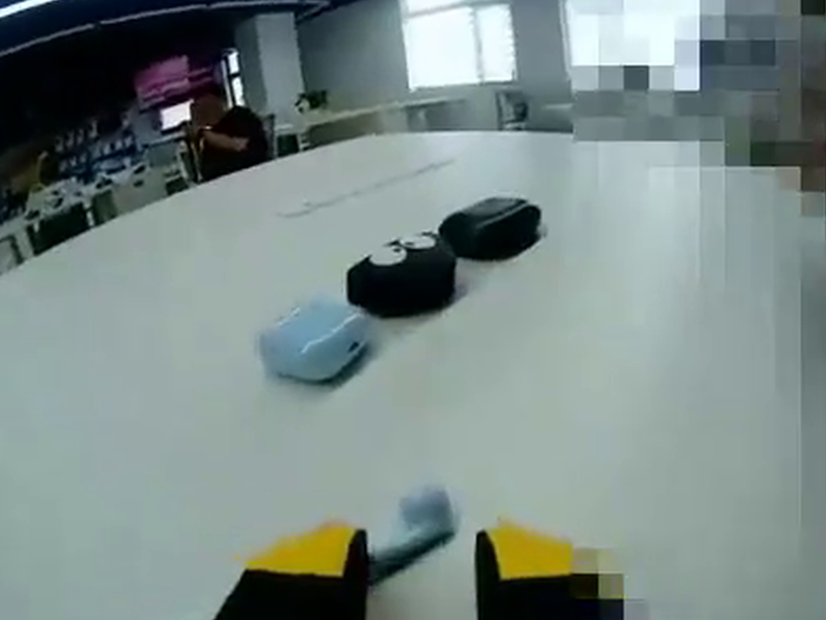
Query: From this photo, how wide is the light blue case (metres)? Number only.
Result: 0.052
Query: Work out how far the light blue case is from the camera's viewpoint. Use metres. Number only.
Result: 0.203
